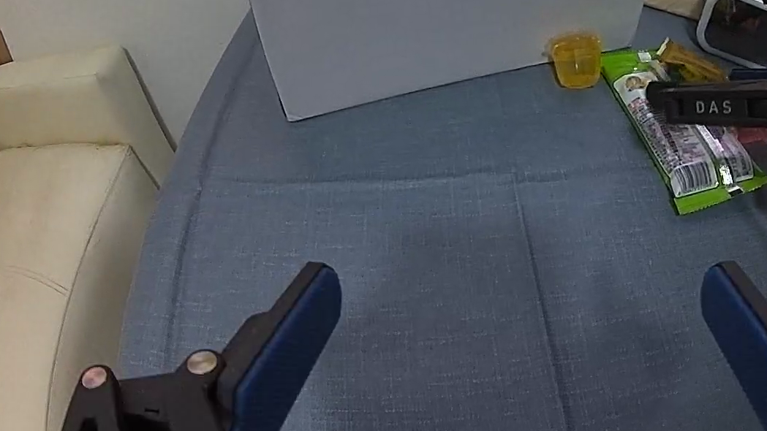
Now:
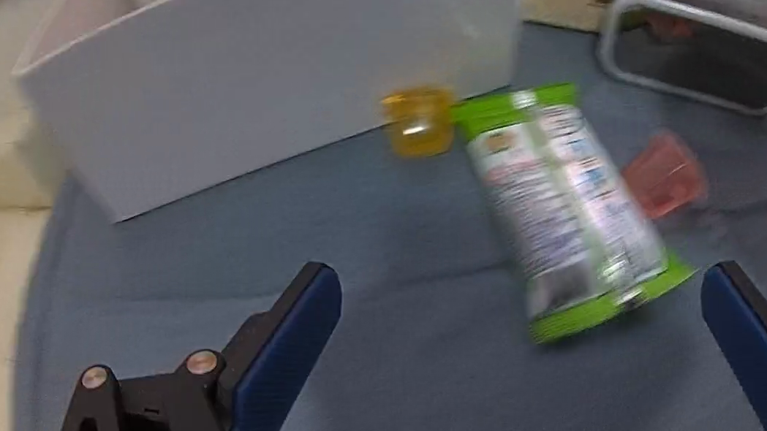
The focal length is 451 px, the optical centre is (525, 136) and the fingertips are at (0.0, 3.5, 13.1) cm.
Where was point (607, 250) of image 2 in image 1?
[718, 157]
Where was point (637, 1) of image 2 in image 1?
out of view
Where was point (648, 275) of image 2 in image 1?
[743, 178]
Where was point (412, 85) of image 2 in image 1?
[569, 35]
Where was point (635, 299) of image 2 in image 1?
[736, 191]
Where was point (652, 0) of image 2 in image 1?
out of view
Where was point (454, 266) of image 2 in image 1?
[613, 161]
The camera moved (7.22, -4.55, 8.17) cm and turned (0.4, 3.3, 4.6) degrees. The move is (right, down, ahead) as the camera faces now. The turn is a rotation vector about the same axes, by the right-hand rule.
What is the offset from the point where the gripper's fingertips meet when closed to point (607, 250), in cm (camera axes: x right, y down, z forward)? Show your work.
Match in image 1: (718, 157)
Lens distortion: small
With the camera's turn undone = (718, 157) rotated by (-0.4, -3.3, -4.6) degrees = (689, 145)
Disparity in y = 145 - 250 = -105 px
Pixels from centre = 145 - 136 = 9 px
Depth = (focal length * move down - pixels from centre * move ahead) / disparity = (451 * (-4.55) - 9 * 8.17) / (-105) = (-2052.05 - 73.53) / (-105) = -2125.58 / (-105) = 20.2 cm
Right of the camera: about 3.8 cm
Down from the camera: about 5.3 cm
From the fingertips = (right, down, depth) - fingertips = (3.8, 5.3, 20.2) - (0.0, 3.5, 13.1) = (3.8, 1.8, 7.1) cm
Between the fingers? no
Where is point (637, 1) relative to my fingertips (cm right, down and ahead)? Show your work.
Match in image 1: out of view, so can't triangulate
Estimated depth: about 26.7 cm
Right of the camera: about 7.1 cm
Down from the camera: about -8.5 cm
From the fingertips = (right, down, depth) - fingertips = (7.1, -8.5, 26.7) - (0.0, 3.5, 13.1) = (7.1, -12.0, 13.6) cm
Between the fingers? no
